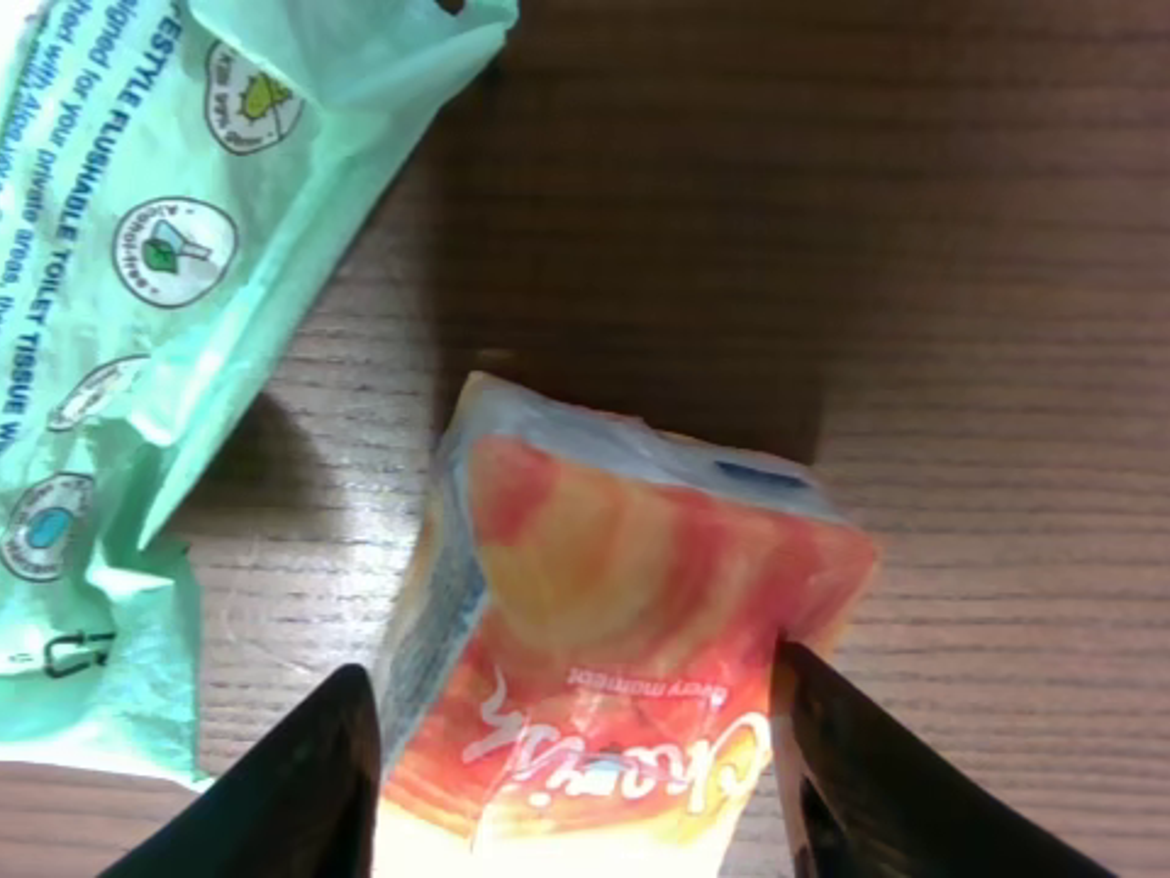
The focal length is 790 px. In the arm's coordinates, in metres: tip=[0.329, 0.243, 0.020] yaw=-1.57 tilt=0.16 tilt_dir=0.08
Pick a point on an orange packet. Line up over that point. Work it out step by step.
Orange packet: at (620, 647)
Where the gripper would land: (551, 726)
Offset right in the image ≈ 0.008 m
Offset up in the image ≈ 0.014 m
Image right, in the arm's axes = (cos(yaw), sin(yaw)) = (cos(-1.57), sin(-1.57)) = (0.001, -1.000)
Image up, in the arm's axes = (-sin(yaw), cos(yaw)) = (1.000, 0.001)
Move = offset right × image right + offset up × image up = 0.008 × (0.001, -1.000) + 0.014 × (1.000, 0.001) = (0.014, -0.008) m
New position = tip + move = (0.329, 0.243) + (0.014, -0.008) = (0.343, 0.235) m
Distance to move = √(0.014² + (-0.008)²) = 0.016 m
Lined up to begin with (within 0.02 m)? 0.016 < 0.02, so yes
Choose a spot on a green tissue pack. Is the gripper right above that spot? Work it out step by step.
Green tissue pack: at (74, 367)
Where the gripper would land: (551, 726)
Offset right in the image ≈ -0.047 m
Offset up in the image ≈ 0.045 m
Image right, in the arm's axes = (cos(yaw), sin(yaw)) = (cos(-1.57), sin(-1.57)) = (0.001, -1.000)
Image up, in the arm's axes = (-sin(yaw), cos(yaw)) = (1.000, 0.001)
Move = offset right × image right + offset up × image up = -0.047 × (0.001, -1.000) + 0.045 × (1.000, 0.001) = (0.045, 0.047) m
New position = tip + move = (0.329, 0.243) + (0.045, 0.047) = (0.374, 0.290) m
Distance to move = √(0.045² + 0.047²) = 0.065 m
Lined up (within 0.02 m)? 0.065 ≥ 0.02, so no
